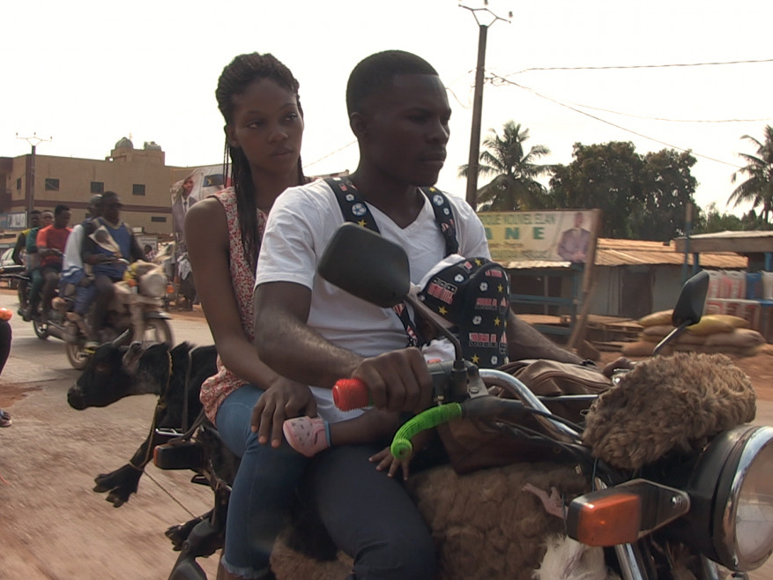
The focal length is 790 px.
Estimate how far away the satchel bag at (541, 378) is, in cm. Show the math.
Opposite edges: (460, 474), (578, 365)
Actual size ≈ 31.4 cm
Size in pixels = sqrt((578 - 460)^2 + (474 - 365)^2) = 161 px
Distance = focal length * actual size / size in pixels = 790 * 31.4 / 161 = 154.1 cm
